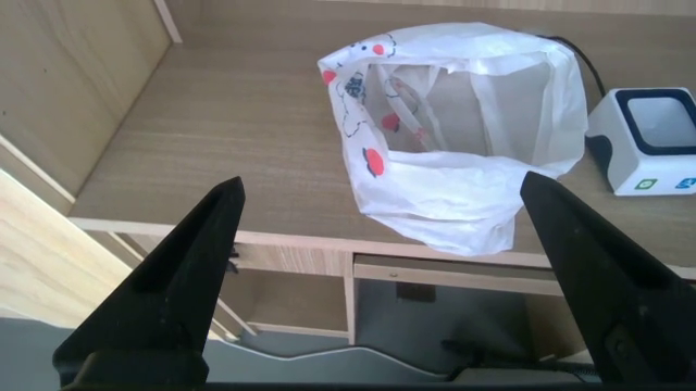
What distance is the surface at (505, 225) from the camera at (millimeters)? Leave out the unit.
355

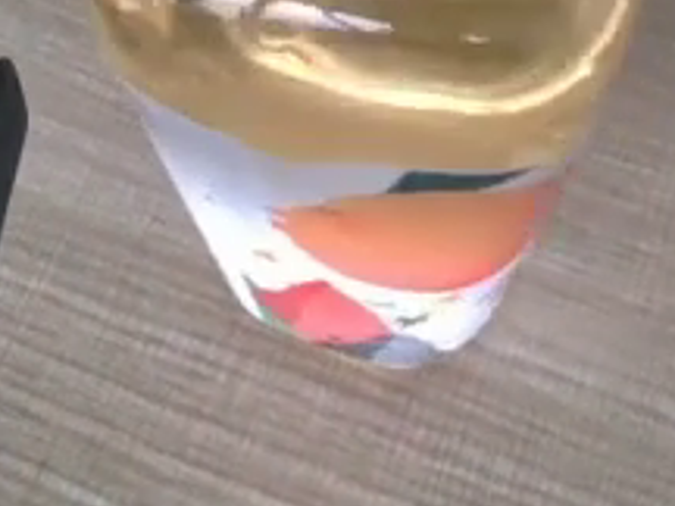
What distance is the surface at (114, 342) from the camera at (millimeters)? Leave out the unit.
227

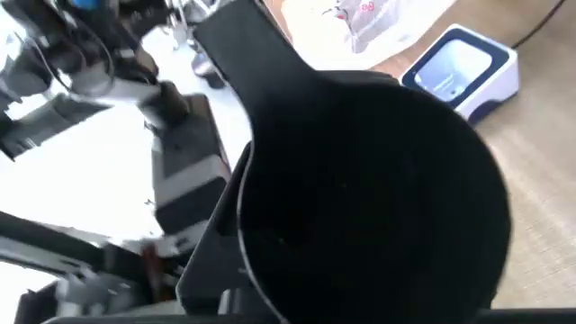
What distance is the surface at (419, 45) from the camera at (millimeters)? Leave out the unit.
457

